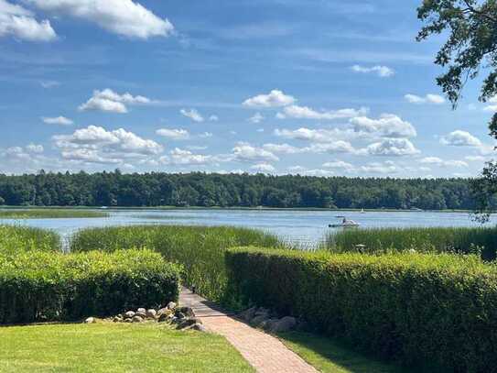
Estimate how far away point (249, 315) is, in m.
12.70
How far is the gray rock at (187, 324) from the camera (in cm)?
1072.3
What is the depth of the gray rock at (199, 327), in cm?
1052.3
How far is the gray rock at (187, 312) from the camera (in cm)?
1164.8
